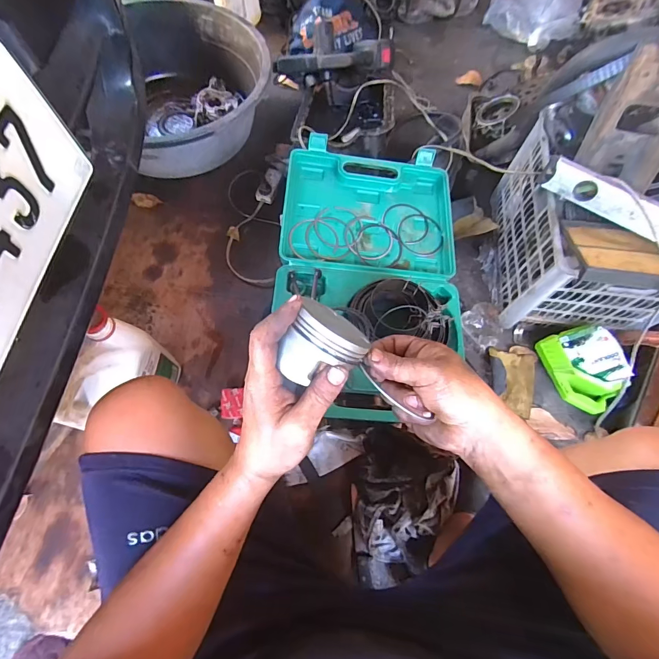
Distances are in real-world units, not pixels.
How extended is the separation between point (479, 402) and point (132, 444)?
0.318 m

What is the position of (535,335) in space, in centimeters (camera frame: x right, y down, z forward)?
(49.5, 1.5, 91.6)

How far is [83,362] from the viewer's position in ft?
1.891

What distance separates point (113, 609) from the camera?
0.995ft

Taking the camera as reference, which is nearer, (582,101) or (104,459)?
(104,459)

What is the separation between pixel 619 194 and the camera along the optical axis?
0.656 m

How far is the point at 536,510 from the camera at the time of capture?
0.289 meters

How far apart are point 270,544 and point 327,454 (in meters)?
0.197

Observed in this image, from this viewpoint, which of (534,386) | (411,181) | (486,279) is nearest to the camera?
(411,181)

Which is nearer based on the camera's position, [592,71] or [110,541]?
[110,541]

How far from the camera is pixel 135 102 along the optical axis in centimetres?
57.3

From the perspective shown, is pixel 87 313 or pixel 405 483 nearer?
pixel 87 313

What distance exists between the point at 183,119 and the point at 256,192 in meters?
0.372

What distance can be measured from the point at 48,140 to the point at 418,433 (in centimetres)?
43.1

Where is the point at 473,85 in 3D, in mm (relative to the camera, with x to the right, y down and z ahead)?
(446, -756, 1180)

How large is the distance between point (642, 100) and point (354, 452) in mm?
821

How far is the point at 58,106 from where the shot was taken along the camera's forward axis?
0.434 metres

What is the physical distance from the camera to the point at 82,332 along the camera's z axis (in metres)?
0.438

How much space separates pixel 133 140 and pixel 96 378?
1.183ft

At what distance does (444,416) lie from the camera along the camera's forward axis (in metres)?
0.299

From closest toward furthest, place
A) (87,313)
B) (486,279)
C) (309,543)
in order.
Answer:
(87,313), (309,543), (486,279)

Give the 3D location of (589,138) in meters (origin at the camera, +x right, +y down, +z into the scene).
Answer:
(0.493, -0.362, 0.723)

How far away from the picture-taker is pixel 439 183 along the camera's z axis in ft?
2.151
